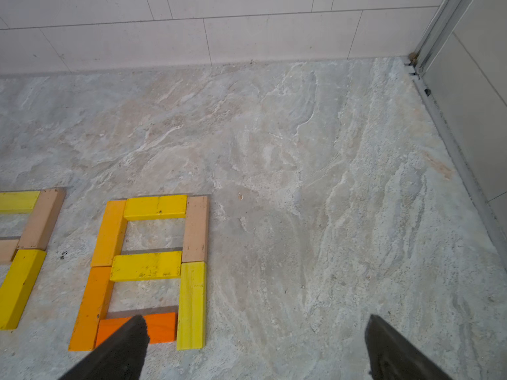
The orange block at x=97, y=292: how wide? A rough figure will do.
Approx. 0.03 m.
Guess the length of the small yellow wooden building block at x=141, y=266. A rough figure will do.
Approx. 0.09 m.
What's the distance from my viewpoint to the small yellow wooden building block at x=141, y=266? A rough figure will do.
Approx. 0.29 m.
